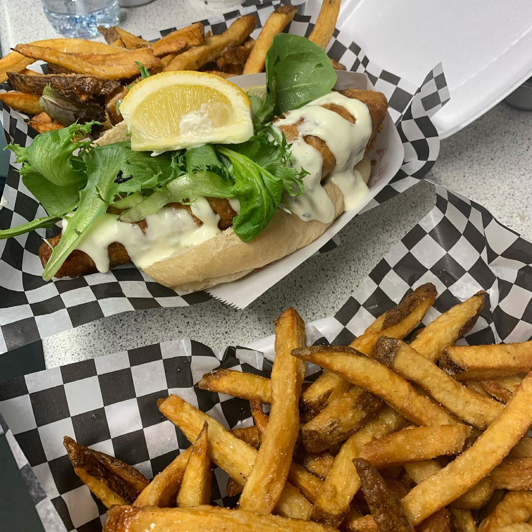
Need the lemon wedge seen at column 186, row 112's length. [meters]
That's around 0.067 m.
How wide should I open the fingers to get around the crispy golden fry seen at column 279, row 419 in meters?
0.012 m or so.
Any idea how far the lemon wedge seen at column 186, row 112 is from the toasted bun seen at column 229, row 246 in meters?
My estimate is 0.073 m.
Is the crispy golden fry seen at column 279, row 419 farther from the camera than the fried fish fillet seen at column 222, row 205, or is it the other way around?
Looks like the fried fish fillet.
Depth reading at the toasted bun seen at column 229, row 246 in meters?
Approximately 0.385 m.
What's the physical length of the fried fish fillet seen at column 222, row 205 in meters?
I'd put the fried fish fillet seen at column 222, row 205 at 0.196 m.
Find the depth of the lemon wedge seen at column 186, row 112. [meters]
0.381 m or so.
